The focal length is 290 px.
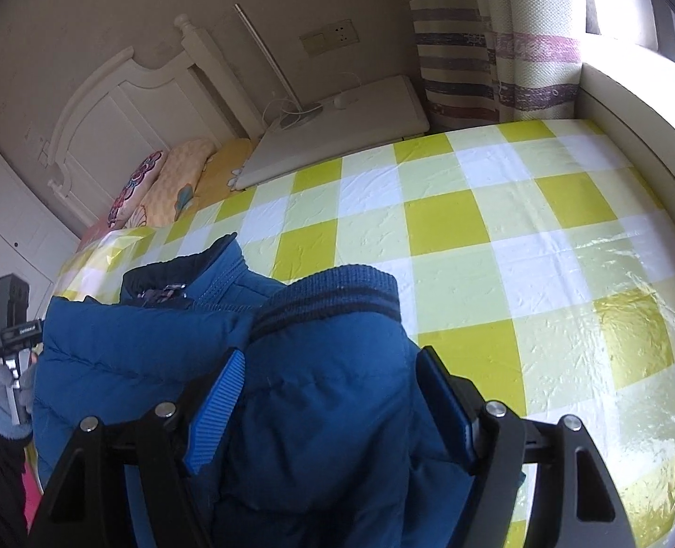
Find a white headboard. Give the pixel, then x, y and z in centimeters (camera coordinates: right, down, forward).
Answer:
[120, 110], at (-93.3, -71.3, 84.3)

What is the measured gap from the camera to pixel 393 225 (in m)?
0.218

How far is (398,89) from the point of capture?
2.314 feet

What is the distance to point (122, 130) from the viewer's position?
926mm

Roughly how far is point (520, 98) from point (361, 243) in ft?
0.745

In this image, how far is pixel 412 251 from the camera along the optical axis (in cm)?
19.7

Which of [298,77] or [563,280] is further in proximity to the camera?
[298,77]

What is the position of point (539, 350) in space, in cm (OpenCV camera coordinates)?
(10.9, 4.0, 12.5)

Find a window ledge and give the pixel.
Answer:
(636, 120)

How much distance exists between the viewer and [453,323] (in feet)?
0.514

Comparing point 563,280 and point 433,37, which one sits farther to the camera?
point 433,37

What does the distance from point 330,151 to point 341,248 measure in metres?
0.498

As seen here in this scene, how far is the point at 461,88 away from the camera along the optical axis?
504 millimetres

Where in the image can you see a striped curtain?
[495,64]

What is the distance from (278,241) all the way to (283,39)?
858mm

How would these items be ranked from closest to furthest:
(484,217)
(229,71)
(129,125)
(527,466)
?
(527,466), (484,217), (229,71), (129,125)

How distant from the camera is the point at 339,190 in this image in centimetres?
27.0

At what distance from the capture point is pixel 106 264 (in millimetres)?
467

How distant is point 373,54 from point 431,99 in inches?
13.22

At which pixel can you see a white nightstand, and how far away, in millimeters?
[341,125], 692 millimeters

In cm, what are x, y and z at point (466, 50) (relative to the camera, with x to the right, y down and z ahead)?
(27.0, -46.3, 42.6)
